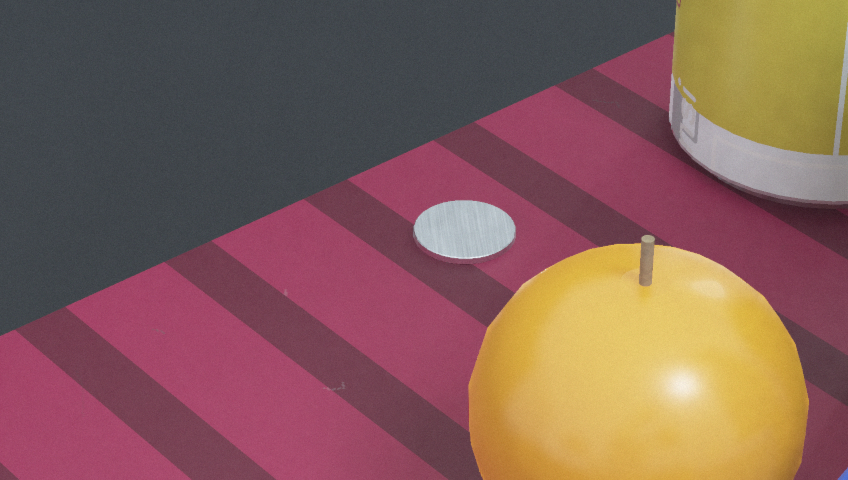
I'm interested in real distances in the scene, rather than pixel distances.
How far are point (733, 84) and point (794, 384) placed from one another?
0.132 m

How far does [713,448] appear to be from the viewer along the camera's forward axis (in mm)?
475

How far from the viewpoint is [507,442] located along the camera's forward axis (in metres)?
0.486

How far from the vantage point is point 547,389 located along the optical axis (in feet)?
1.573

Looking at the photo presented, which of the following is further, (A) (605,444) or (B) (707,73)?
(B) (707,73)

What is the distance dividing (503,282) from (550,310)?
4.15 inches

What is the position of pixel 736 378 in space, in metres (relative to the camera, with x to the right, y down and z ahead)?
(0.058, 0.026, 0.479)

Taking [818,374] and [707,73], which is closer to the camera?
[818,374]

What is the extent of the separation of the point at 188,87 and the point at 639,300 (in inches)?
18.54

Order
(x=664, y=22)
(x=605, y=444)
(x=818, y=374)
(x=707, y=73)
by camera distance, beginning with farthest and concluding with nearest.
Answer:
(x=664, y=22) → (x=707, y=73) → (x=818, y=374) → (x=605, y=444)

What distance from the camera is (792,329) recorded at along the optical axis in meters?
0.579

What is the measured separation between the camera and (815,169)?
1.994 feet

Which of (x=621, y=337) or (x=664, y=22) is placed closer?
(x=621, y=337)

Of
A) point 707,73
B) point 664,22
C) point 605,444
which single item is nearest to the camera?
point 605,444

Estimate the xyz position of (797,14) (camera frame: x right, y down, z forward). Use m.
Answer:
(0.085, -0.051, 0.586)

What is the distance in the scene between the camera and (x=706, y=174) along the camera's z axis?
631 millimetres

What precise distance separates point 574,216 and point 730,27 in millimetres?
59

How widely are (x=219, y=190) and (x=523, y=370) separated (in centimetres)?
49.4

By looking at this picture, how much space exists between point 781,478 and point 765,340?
27 mm

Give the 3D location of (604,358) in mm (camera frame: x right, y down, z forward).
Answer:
(33, 22, 477)

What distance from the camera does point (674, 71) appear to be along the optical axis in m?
0.632

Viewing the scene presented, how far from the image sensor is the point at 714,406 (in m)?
0.475

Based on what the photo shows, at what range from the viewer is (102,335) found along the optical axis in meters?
0.576
